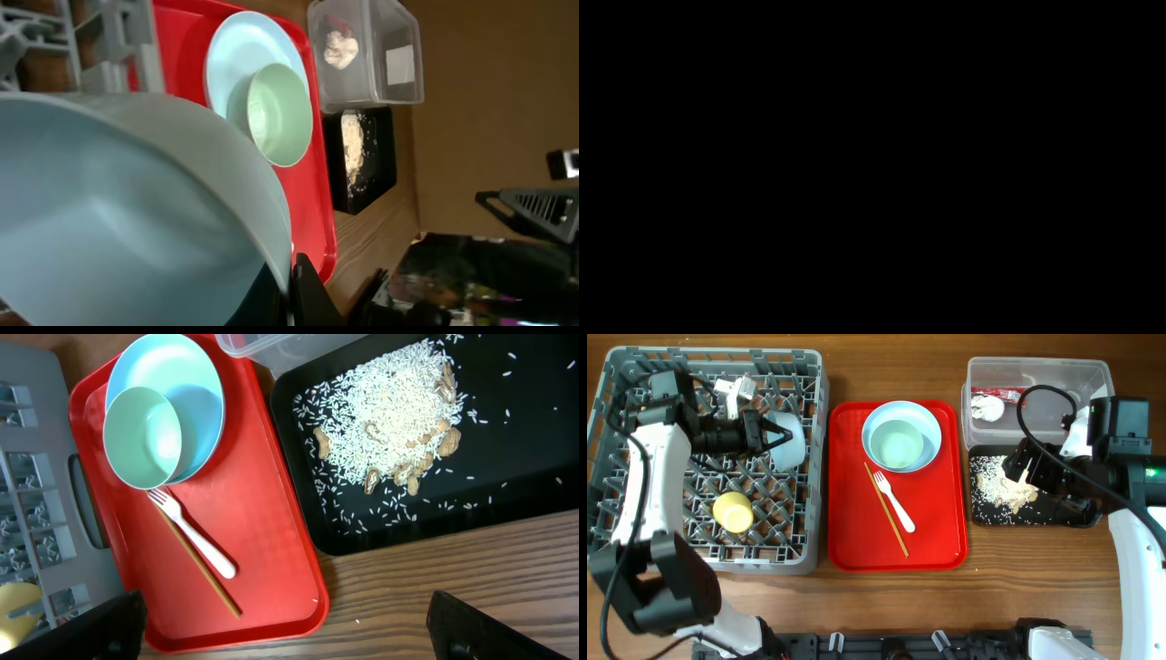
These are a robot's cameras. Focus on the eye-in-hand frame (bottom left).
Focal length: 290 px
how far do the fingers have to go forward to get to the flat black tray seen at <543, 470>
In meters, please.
approx. 0.171 meters
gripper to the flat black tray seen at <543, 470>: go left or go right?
right
